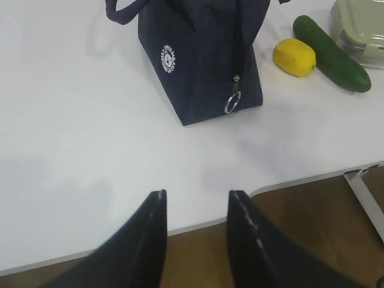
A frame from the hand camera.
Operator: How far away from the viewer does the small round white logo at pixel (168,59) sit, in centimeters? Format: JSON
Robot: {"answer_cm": 36.4}
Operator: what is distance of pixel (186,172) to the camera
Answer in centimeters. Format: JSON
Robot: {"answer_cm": 34.7}
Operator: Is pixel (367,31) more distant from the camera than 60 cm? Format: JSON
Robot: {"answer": false}
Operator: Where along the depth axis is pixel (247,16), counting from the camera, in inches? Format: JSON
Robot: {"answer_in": 11.6}
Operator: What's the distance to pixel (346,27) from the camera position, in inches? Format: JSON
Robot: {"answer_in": 16.9}
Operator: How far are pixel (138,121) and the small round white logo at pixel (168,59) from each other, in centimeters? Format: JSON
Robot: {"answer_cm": 8.9}
